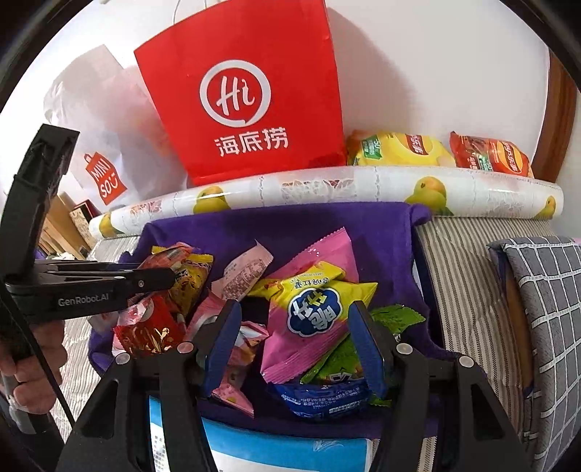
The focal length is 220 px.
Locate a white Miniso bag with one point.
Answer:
(105, 174)

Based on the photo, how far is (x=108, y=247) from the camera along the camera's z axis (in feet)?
1.057

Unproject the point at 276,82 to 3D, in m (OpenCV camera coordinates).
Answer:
(-0.019, -0.170, 0.184)

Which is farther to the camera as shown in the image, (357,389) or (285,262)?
(285,262)

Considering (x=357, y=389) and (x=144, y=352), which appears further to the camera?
(x=144, y=352)

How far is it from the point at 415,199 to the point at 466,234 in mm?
89

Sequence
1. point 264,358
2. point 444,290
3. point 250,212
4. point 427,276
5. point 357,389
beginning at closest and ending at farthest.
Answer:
point 357,389, point 264,358, point 427,276, point 444,290, point 250,212

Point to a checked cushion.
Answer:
[545, 309]

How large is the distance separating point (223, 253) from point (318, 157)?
15.9cm

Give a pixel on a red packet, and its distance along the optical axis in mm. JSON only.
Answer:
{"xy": [152, 326], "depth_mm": 144}

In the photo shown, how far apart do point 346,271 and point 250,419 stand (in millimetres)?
125

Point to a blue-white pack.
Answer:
(290, 450)

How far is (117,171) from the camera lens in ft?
0.817

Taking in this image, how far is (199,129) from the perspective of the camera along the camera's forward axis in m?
0.234

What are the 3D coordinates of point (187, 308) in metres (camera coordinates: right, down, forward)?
(-0.094, 0.053, 0.174)

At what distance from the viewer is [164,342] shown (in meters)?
0.144

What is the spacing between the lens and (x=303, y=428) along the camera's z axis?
0.103 metres

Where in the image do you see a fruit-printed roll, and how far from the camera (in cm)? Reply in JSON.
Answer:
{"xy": [327, 188], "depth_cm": 22.2}

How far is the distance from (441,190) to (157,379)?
0.272m

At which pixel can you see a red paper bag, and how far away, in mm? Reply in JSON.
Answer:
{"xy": [246, 108], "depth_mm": 211}

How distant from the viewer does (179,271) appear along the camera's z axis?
0.182 metres

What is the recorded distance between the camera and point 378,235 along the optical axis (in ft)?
0.679

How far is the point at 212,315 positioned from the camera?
14.4 centimetres
